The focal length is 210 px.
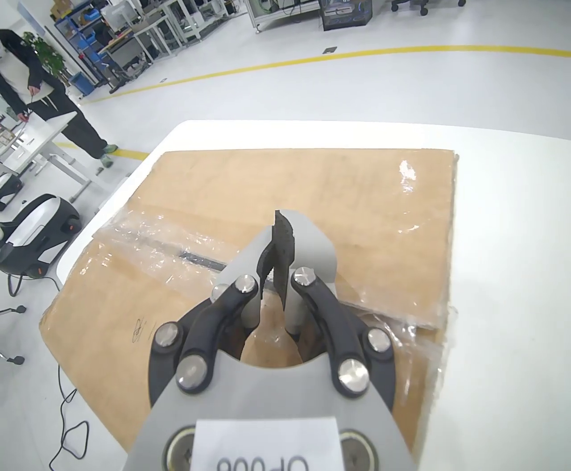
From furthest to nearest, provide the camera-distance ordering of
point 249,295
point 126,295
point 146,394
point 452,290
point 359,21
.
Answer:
point 359,21 > point 452,290 > point 126,295 > point 146,394 > point 249,295

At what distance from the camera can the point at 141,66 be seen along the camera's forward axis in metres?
4.072

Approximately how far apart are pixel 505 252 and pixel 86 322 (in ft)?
1.419

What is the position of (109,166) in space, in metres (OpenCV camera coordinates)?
(-1.790, -0.686, 2.244)

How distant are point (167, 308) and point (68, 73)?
695.4cm

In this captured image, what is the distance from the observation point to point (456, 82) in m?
1.206

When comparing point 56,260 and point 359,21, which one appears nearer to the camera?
point 56,260

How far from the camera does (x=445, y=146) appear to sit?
1.053 ft

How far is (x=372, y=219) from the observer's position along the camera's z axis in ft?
0.423

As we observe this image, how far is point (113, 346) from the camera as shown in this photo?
0.501ft

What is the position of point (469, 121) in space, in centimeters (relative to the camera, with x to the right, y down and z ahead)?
(101.9, -56.9, 103.5)

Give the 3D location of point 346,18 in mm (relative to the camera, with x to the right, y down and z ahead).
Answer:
(729, -2184, 2036)

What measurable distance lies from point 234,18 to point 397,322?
580.1 cm

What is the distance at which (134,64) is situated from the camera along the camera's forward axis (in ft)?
13.558

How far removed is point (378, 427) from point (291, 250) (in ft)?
0.215

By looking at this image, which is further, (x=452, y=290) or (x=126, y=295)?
(x=452, y=290)

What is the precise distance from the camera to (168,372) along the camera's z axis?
61 millimetres

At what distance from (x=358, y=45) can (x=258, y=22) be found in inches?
72.87

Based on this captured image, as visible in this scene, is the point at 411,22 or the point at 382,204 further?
the point at 411,22

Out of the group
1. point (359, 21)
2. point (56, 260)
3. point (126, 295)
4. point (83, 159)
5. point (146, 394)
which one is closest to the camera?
point (146, 394)

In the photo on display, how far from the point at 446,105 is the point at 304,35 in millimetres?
2029

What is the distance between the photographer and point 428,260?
0.342ft

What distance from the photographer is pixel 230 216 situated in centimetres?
17.4
